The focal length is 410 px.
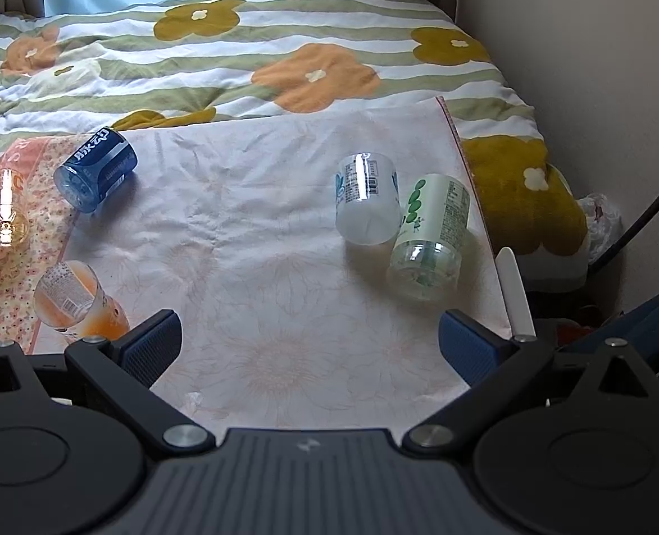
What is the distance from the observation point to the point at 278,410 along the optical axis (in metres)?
0.317

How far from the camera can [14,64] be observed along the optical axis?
925 millimetres

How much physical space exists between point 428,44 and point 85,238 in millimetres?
948

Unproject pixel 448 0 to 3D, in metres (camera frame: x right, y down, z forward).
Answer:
(0.448, -0.946, 1.249)

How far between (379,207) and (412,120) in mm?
203

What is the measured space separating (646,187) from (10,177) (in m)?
1.042

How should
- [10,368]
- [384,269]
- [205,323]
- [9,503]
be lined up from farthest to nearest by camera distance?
[384,269]
[205,323]
[10,368]
[9,503]

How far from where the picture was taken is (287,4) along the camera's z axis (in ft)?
3.385

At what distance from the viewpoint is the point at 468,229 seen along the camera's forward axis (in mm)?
406

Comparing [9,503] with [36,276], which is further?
[36,276]

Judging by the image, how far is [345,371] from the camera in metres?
0.337

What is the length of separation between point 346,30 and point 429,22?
0.895 ft

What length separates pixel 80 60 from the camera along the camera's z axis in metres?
0.907

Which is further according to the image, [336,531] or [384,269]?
[384,269]

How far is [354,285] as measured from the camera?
1.254 feet

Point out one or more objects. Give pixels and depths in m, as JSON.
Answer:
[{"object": "white cup", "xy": [367, 199], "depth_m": 0.364}, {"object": "orange cup", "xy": [77, 303], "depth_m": 0.272}, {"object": "green-dotted cup", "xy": [431, 238], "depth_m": 0.337}]

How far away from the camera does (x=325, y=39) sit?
0.960m

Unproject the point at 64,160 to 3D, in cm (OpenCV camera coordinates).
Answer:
(-35.4, -13.4, 46.5)
